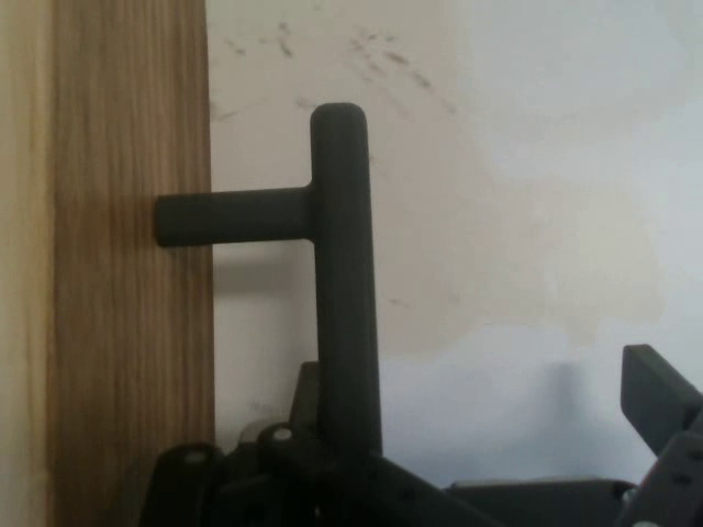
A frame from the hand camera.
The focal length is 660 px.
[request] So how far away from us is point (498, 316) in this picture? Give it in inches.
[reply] 9.1 in
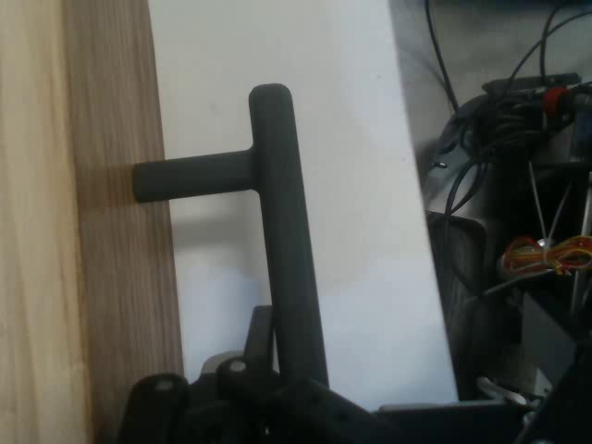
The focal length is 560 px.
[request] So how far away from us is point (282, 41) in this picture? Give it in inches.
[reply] 10.4 in
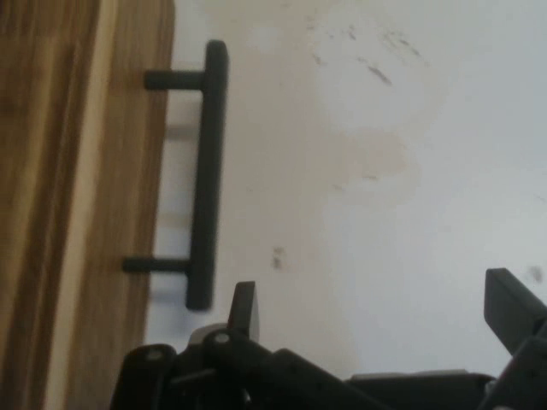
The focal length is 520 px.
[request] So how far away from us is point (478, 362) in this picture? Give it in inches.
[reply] 13.6 in
